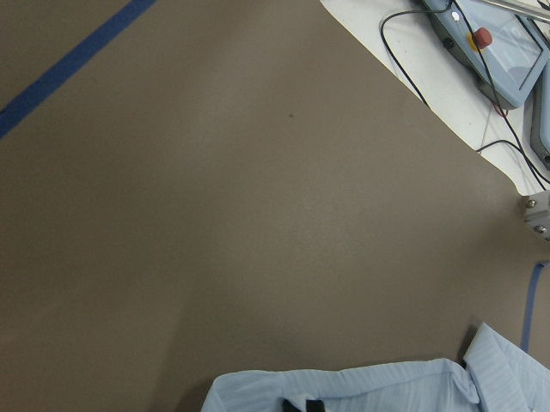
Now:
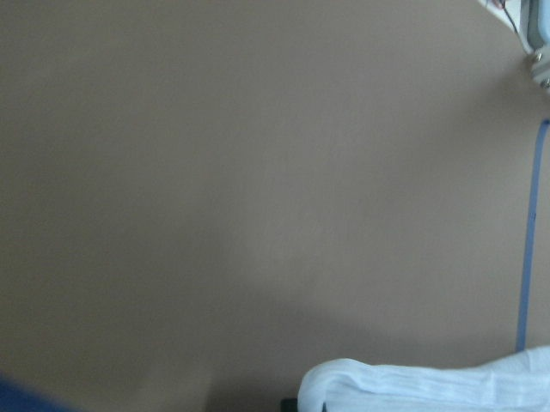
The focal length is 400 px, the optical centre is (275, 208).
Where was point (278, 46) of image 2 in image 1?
[278, 231]
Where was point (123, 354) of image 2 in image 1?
out of view
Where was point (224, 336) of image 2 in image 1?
out of view
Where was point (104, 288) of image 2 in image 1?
out of view
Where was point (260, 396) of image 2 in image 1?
out of view
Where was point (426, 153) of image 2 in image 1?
[416, 318]
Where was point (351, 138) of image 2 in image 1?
[342, 315]
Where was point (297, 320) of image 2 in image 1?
out of view
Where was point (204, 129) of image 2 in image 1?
[201, 328]
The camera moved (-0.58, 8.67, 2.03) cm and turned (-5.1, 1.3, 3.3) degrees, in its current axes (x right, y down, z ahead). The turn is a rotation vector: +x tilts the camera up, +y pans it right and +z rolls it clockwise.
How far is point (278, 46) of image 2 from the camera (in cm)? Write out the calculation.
Same point in image 1: (278, 231)
Lens distortion: small
Without the rotation = (278, 231) rotated by (5.1, -1.3, -3.3) degrees = (269, 195)
Shift in y = 195 - 46 = 149 px
Pixels from centre = 195 - 208 = -13 px
Depth = (focal length · move down - pixels from centre · move ahead) / shift = (400 · 8.67 - (-13) · 2.03) / 149 = (3468 - (-26.39)) / 149 = 3494.39 / 149 = 23.5 cm
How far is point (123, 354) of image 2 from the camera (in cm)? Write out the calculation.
Same point in image 1: out of view, so can't triangulate
Depth by eye ≈ 15.6 cm
